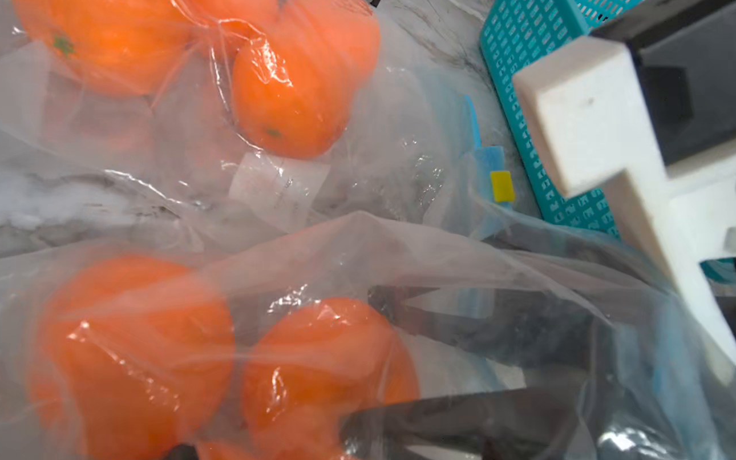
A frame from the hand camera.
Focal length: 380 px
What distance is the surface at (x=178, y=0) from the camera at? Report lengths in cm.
16.7 centimeters.
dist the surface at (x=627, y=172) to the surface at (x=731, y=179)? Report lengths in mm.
29 millimeters.
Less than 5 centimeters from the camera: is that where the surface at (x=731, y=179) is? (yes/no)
No.
